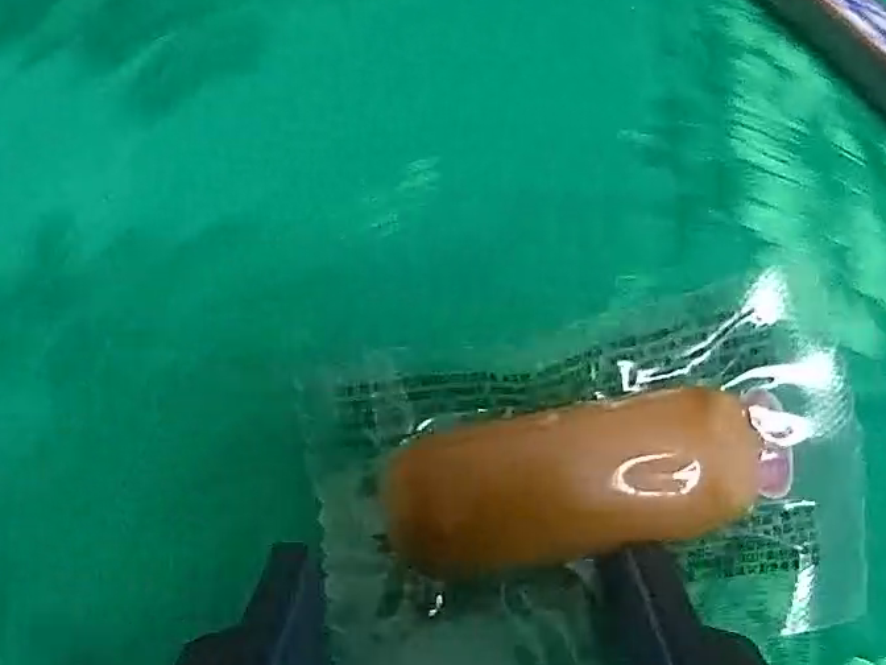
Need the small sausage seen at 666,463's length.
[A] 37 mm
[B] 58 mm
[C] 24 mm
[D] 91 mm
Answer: [B] 58 mm
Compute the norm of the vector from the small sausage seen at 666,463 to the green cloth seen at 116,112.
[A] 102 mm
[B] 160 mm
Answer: [B] 160 mm
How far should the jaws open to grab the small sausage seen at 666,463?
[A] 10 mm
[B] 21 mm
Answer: [B] 21 mm
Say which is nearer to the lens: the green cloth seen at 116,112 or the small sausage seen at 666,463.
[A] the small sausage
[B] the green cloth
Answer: [A] the small sausage
